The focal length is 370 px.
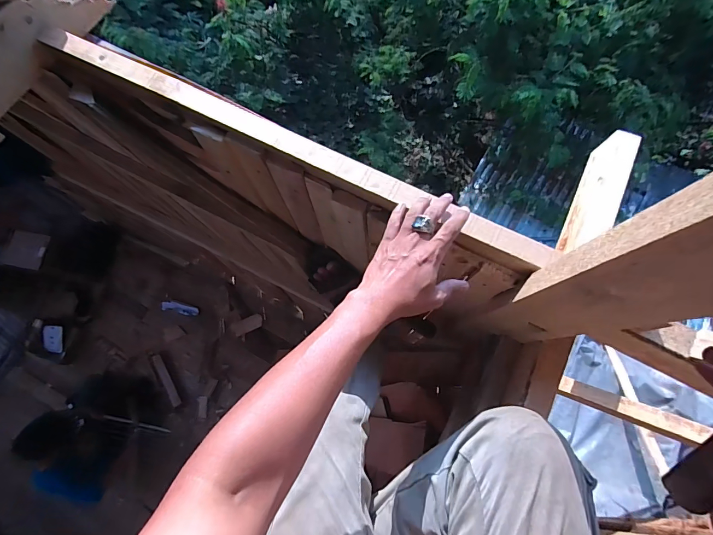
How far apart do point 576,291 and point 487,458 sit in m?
0.21

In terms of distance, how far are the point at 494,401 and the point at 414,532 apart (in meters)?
0.23

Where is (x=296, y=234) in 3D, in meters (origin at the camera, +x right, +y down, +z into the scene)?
(-0.128, -0.070, 0.788)

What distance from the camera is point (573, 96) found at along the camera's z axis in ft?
7.82

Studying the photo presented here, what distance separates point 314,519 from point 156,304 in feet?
8.34

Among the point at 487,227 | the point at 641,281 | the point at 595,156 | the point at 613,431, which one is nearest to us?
the point at 641,281

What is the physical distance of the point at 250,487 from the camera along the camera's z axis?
26.8 cm

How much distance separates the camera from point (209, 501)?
242 millimetres

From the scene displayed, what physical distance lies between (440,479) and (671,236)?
36.6 centimetres

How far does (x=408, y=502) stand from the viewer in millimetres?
484

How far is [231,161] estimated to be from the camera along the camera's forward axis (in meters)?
0.59

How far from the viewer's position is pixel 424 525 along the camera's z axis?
1.510 feet

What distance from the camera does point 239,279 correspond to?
263.8 centimetres

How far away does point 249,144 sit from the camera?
523 millimetres

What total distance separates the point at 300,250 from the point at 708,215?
2.220 feet

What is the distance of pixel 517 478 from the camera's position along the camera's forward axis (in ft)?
1.29

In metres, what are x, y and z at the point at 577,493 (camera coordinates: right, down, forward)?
(0.228, 0.234, 0.389)

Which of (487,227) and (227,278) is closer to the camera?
(487,227)

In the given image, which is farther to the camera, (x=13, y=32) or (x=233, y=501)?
(x=13, y=32)

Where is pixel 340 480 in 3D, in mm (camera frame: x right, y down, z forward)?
(-21, 267, 468)

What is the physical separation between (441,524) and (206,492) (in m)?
0.33

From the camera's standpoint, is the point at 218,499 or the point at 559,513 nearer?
the point at 218,499

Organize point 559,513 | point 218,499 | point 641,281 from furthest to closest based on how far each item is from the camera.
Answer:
point 559,513, point 641,281, point 218,499
